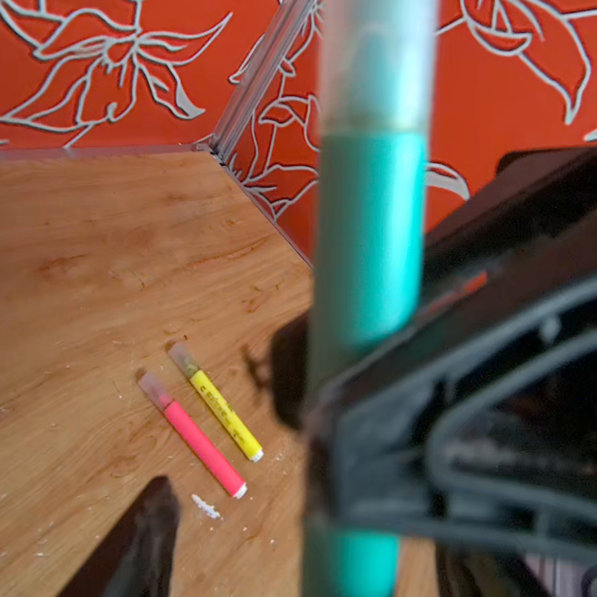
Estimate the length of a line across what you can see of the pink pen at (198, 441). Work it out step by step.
Actual size ≈ 13.5 cm
Endpoints: (143, 375), (243, 495)
Size in pixels = sqrt((243 - 143)^2 + (495 - 375)^2) = 156 px
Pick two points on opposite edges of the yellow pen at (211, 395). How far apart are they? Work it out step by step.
Actual size ≈ 13.5 cm
Endpoints: (173, 344), (259, 459)
Size in pixels = sqrt((259 - 173)^2 + (459 - 344)^2) = 144 px
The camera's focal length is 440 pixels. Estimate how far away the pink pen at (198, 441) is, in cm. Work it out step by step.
Depth = focal length * actual size / size in pixels = 440 * 13.5 / 156 = 38.1 cm
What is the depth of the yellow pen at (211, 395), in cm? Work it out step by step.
Depth = focal length * actual size / size in pixels = 440 * 13.5 / 144 = 41.2 cm
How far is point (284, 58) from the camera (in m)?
0.76
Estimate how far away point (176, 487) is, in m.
0.37
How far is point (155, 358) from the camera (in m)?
0.44
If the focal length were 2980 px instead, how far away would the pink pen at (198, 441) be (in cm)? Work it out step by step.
Depth = focal length * actual size / size in pixels = 2980 * 13.5 / 156 = 257.9 cm
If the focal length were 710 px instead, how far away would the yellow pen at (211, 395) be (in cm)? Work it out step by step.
Depth = focal length * actual size / size in pixels = 710 * 13.5 / 144 = 66.6 cm
